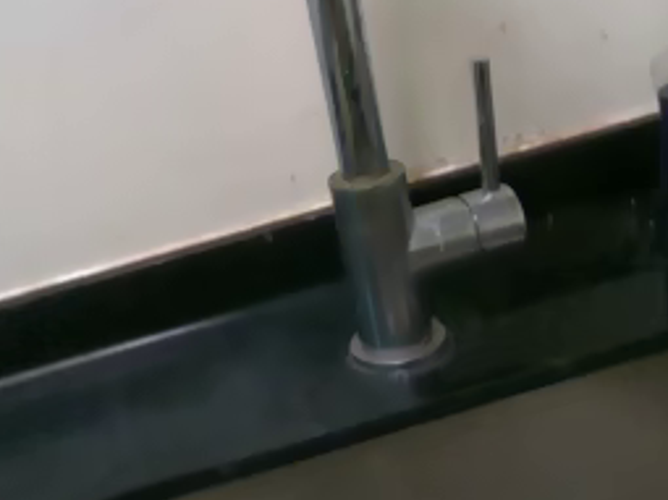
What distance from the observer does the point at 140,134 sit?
492 millimetres

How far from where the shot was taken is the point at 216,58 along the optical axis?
0.49 m

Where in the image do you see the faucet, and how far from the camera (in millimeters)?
[344, 82], 402 millimeters

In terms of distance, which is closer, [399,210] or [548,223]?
[399,210]

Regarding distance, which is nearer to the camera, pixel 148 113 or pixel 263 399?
pixel 263 399

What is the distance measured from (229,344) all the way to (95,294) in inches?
3.36

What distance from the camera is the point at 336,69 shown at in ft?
1.31

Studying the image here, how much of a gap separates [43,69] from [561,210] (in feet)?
1.11

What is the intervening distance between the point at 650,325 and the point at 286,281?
20.6cm

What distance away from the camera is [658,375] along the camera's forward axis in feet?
1.41

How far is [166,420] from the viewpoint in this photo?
43.5cm

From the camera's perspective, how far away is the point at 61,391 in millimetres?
479

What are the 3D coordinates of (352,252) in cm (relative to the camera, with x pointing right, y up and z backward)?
(0.8, -0.2, -43.0)

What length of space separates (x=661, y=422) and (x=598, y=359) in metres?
0.04

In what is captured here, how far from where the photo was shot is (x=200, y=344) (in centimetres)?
50.1

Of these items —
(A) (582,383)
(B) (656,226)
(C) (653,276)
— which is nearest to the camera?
(A) (582,383)

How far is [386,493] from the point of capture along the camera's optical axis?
411 millimetres

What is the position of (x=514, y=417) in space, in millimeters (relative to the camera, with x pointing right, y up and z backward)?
(85, -80, -418)
